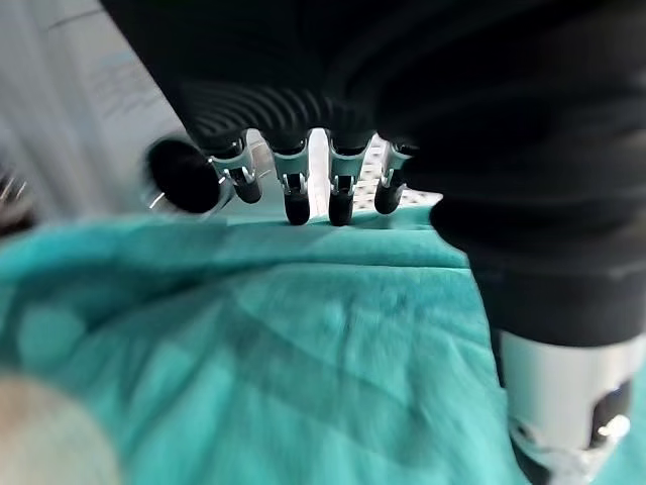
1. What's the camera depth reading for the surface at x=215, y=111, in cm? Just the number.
8.3
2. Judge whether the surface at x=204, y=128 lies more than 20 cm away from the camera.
no
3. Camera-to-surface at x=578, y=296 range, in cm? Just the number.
6.3
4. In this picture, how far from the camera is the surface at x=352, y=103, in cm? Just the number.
7.0
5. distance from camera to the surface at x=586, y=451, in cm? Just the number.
7.9
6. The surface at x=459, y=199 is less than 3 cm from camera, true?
no
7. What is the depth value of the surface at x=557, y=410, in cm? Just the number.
7.8
